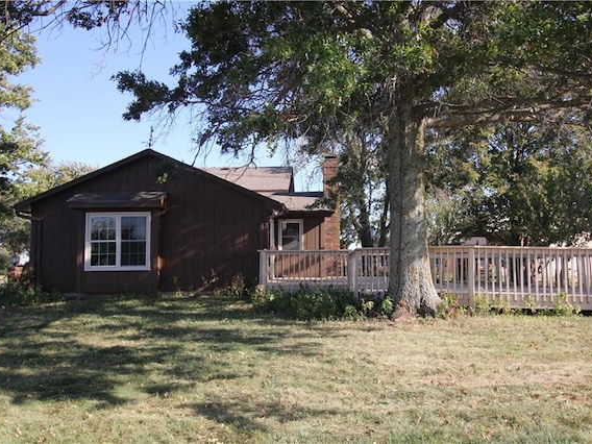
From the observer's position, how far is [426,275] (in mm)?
11127

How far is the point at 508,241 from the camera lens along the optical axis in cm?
2187

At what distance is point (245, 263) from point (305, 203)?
4.43 metres

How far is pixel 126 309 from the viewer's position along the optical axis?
13.4m

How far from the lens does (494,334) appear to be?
31.1 feet

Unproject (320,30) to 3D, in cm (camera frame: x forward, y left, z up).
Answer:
(861, -39, 303)

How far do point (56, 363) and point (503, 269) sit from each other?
378 inches

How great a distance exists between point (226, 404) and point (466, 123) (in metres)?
8.17

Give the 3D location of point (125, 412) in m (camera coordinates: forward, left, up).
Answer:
(5.83, 1.81, -2.03)

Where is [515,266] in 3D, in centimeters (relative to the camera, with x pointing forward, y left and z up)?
(1199, -486, -98)

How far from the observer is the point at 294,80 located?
29.6 ft

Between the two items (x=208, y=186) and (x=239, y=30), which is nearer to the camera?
(x=239, y=30)

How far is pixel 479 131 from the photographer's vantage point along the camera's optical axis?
17.8 metres

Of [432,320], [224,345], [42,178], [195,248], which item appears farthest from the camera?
[42,178]

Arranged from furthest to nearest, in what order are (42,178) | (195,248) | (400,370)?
(42,178), (195,248), (400,370)

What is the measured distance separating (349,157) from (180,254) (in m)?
5.88

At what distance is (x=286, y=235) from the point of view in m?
20.1

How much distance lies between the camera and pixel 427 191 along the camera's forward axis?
19857 mm

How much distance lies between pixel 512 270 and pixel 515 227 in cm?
816

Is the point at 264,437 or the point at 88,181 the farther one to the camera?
the point at 88,181

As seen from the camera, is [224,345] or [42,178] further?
[42,178]

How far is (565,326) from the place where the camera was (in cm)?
1019

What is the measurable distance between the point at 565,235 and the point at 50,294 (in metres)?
16.6
